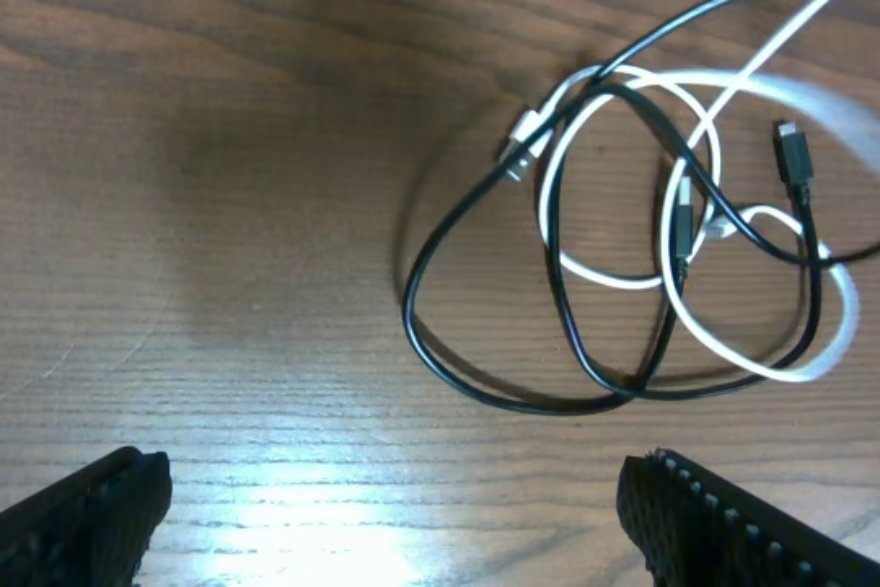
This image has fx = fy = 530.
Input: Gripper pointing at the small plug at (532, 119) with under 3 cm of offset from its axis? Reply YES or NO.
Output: NO
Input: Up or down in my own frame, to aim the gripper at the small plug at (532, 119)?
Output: up
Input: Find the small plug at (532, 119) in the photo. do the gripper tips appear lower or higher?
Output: lower
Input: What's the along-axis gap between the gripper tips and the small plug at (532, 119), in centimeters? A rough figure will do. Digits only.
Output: 15
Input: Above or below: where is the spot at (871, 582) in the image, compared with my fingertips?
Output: below
